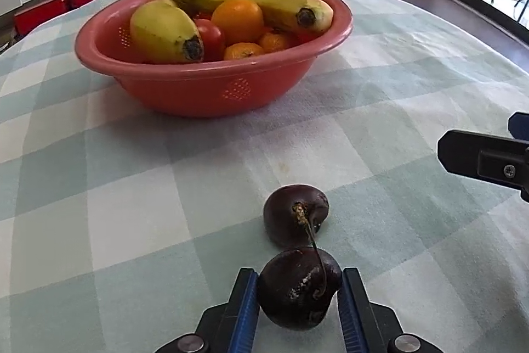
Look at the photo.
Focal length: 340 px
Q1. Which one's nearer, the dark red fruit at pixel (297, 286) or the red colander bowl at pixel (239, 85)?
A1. dark red fruit

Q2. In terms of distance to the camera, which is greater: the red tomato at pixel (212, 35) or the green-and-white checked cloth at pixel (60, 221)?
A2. red tomato

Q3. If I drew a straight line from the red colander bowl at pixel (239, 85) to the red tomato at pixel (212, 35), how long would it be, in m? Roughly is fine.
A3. 0.05

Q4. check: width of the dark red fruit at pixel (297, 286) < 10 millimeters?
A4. Nope.

